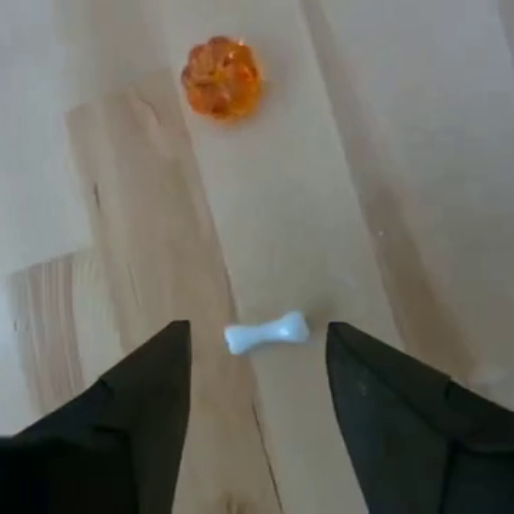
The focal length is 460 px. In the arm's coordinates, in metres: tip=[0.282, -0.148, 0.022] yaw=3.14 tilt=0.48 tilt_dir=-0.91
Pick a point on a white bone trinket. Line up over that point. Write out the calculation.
White bone trinket: at (267, 331)
Where the gripper would land: (282, 328)
Gap right in the image ≈ -0.005 m
Gap up in the image ≈ -0.001 m
Image right, in the arm's axes = (cos(yaw), sin(yaw)) = (cos(3.14), sin(3.14)) = (-1.000, 0.002)
Image up, in the arm's axes = (-sin(yaw), cos(yaw)) = (-0.002, -1.000)
Move = gap right × image right + gap up × image up = -0.005 × (-1.000, 0.002) + (-0.001) × (-0.002, -1.000) = (0.005, 0.001) m
Target = tip + move = (0.282, -0.148) + (0.005, 0.001) = (0.287, -0.147) m
Distance to move = √(0.005² + 0.001²) = 0.005 m
Lined up before moving (within 0.02 m)? 0.005 < 0.02, so yes
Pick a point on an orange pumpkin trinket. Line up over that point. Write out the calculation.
Orange pumpkin trinket: at (222, 77)
Where the gripper would land: (282, 328)
Gap right in the image ≈ -0.016 m
Gap up in the image ≈ 0.073 m
Image right, in the arm's axes = (cos(yaw), sin(yaw)) = (cos(3.14), sin(3.14)) = (-1.000, 0.002)
Image up, in the arm's axes = (-sin(yaw), cos(yaw)) = (-0.002, -1.000)
Move = gap right × image right + gap up × image up = -0.016 × (-1.000, 0.002) + 0.073 × (-0.002, -1.000) = (0.016, -0.073) m
Target = tip + move = (0.282, -0.148) + (0.016, -0.073) = (0.298, -0.221) m
Distance to move = √(0.016² + (-0.073)²) = 0.075 m
Lined up before moving (within 0.02 m)? 0.075 ≥ 0.02, so no
